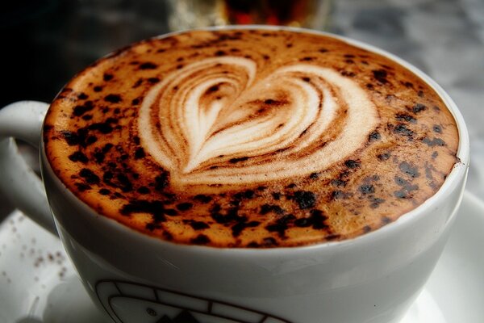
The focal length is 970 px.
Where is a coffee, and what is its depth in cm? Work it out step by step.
Pixel: (250, 139)
Opposite edges: (43, 136), (456, 142)
Size in the image = √((456 - 43)² + (142 - 136)²) = 413 px
Actual size ≈ 9.6 cm
Distance = focal length × actual size / size in the image = 970 × 9.6 / 413 = 22.5 cm
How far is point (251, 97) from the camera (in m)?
0.244
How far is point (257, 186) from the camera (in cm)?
20.9
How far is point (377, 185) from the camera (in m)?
0.208
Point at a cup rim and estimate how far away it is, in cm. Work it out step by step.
Pixel: (361, 237)
Opposite edges: (68, 192), (468, 137)
Size in the image = √((468 - 68)² + (192 - 137)²) = 404 px
Actual size ≈ 8.8 cm
Distance = focal length × actual size / size in the image = 970 × 8.8 / 404 = 21.1 cm
